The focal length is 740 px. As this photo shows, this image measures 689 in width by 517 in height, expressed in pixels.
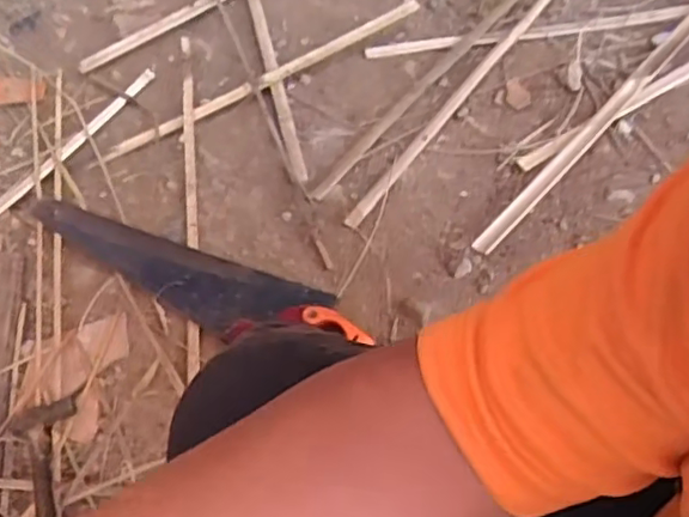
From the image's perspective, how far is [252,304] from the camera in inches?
36.70

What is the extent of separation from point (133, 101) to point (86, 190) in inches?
6.75

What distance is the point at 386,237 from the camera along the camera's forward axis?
976mm

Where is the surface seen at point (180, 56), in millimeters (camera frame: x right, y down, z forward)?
(-257, -315, 1151)

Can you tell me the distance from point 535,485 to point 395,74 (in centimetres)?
85.9

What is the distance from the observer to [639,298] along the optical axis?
1.013ft

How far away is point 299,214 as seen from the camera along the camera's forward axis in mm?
1006

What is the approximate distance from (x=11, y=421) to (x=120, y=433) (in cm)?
13.0

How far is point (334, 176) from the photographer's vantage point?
1028 mm

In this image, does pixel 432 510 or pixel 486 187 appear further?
pixel 486 187

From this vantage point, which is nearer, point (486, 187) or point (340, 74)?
point (486, 187)

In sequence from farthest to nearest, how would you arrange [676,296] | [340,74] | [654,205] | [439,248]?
[340,74]
[439,248]
[654,205]
[676,296]

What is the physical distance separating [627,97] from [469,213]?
294 mm

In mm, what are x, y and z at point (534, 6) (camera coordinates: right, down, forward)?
(296, -393, 1174)

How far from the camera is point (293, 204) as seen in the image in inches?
39.97

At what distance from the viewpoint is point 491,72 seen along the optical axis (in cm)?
110.9

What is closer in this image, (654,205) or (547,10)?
(654,205)

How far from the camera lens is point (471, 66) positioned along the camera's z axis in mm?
1124

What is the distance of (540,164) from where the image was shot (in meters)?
1.018

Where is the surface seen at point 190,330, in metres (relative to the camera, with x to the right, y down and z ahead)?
(-0.192, 0.091, 0.921)

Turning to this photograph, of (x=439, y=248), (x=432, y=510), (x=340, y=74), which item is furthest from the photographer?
(x=340, y=74)

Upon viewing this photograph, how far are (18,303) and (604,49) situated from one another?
0.915 m

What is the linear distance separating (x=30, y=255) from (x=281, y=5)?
0.550 m
